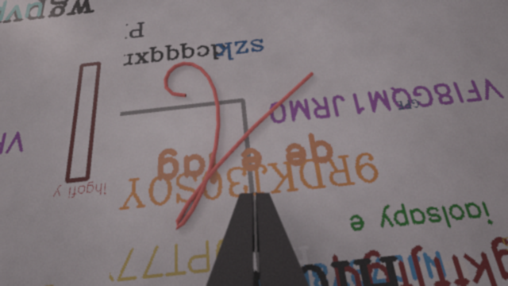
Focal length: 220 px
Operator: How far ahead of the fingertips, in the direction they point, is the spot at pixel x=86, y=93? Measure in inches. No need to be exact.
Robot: 4 inches
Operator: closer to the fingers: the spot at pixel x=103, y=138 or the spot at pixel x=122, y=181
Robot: the spot at pixel x=122, y=181
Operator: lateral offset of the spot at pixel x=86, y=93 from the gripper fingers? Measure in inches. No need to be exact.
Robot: left: 6 inches
